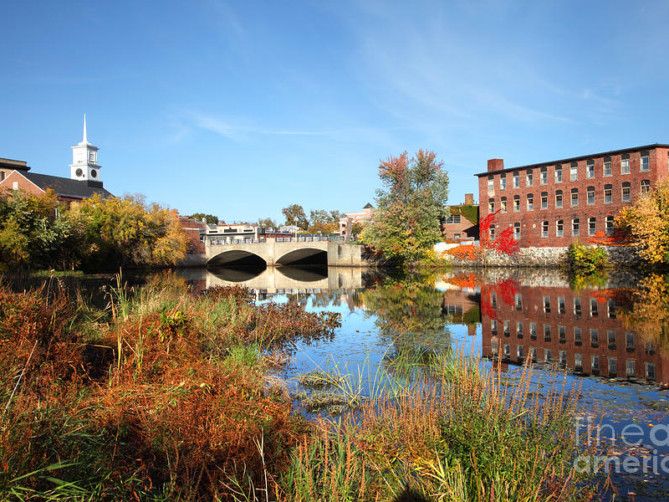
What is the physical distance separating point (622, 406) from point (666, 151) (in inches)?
1700

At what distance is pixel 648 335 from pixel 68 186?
79695mm

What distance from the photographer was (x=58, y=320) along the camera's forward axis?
7.72 m

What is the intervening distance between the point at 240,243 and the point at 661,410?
59581mm

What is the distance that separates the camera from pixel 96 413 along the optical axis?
16.1 feet

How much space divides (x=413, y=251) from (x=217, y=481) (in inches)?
1770

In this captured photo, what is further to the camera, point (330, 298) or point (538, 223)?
point (538, 223)

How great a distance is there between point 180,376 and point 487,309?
14.4 m

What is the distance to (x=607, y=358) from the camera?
1031 cm

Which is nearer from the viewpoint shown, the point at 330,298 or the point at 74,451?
the point at 74,451

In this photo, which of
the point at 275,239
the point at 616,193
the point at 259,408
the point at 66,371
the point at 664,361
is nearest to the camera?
the point at 259,408

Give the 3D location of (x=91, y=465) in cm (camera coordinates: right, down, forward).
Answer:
(-188, 166, 381)

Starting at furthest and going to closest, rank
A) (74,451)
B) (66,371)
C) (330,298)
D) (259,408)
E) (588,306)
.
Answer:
(330,298) → (588,306) → (66,371) → (259,408) → (74,451)

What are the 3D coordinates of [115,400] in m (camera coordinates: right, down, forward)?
(-2.40, 1.64, 5.39)

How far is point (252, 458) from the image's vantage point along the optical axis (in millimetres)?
4549

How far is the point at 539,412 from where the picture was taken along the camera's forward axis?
5.65 meters

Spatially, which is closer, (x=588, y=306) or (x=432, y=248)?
(x=588, y=306)

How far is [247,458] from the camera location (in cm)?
447

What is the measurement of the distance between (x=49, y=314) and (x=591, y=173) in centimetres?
4838

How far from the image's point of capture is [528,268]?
44363 mm

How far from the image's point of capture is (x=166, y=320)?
830 cm

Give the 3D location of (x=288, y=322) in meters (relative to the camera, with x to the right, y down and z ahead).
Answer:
(-1.35, 2.14, 14.48)

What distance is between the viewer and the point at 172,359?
24.5 ft
